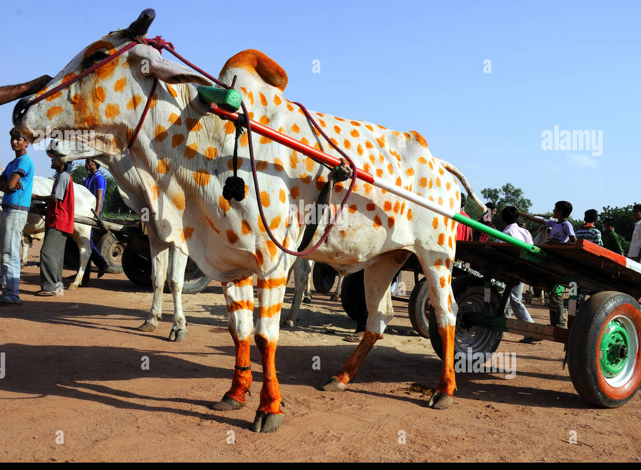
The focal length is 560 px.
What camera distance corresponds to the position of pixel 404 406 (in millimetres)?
4907

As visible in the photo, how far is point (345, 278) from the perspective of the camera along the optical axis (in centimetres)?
917

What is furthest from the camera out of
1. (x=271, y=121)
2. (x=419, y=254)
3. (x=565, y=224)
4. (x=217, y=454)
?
(x=565, y=224)

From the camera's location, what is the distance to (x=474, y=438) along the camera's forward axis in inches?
164

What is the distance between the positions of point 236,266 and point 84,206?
8182 mm

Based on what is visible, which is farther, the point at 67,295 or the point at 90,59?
the point at 67,295

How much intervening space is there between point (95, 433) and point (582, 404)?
13.7ft

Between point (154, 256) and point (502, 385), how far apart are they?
15.0ft

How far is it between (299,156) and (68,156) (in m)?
1.75

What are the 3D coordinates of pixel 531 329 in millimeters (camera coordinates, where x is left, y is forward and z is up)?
(-2098, 5548, -943)

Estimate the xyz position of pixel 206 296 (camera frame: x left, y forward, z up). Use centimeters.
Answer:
(224, 1092, -121)

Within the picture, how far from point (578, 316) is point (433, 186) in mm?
1726

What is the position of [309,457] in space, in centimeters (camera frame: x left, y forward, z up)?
(7, 367, -147)

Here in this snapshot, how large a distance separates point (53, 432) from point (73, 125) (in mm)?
2126

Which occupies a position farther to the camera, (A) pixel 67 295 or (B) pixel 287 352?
(A) pixel 67 295

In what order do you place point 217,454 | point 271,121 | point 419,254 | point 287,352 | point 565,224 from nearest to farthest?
point 217,454, point 271,121, point 419,254, point 287,352, point 565,224

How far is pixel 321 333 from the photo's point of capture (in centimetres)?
817

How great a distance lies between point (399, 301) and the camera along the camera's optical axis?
12.7 m

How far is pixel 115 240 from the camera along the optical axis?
12.2m

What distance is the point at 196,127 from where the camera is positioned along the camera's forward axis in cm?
422

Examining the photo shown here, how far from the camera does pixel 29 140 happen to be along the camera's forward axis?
3852 millimetres

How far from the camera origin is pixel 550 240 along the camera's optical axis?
23.6ft

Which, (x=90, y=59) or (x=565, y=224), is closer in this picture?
(x=90, y=59)
